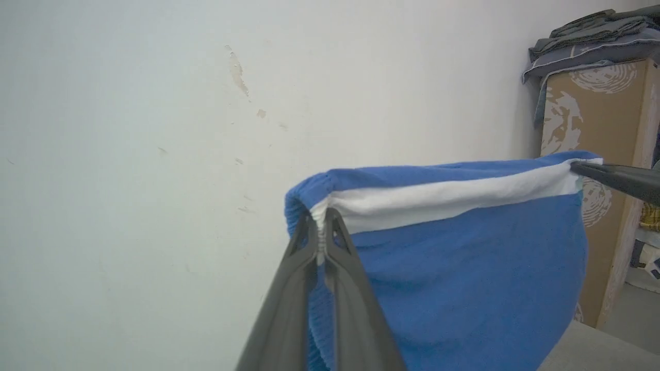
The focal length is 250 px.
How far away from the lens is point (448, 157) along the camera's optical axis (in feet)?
2.41

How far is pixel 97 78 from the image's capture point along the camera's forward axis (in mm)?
368

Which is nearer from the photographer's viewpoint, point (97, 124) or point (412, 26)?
point (97, 124)

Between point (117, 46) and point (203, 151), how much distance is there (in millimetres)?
198

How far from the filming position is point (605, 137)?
0.59 m

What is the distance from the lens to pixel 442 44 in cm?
65.8

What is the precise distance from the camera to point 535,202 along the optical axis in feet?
0.71

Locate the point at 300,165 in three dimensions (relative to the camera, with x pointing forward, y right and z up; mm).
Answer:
(536, -62, 67)

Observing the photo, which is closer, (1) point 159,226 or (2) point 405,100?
(1) point 159,226

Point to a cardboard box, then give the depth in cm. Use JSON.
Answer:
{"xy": [603, 113], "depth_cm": 59.4}

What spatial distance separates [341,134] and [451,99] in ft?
1.21

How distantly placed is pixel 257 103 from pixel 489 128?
28.90 inches

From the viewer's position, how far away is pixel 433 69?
25.88 inches

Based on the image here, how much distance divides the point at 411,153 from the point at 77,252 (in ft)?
2.33

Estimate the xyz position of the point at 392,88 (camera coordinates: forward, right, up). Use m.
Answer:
(0.610, 0.152, 0.264)

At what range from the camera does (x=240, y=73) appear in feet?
1.50

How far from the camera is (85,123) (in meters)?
0.37

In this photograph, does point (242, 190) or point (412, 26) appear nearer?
point (242, 190)
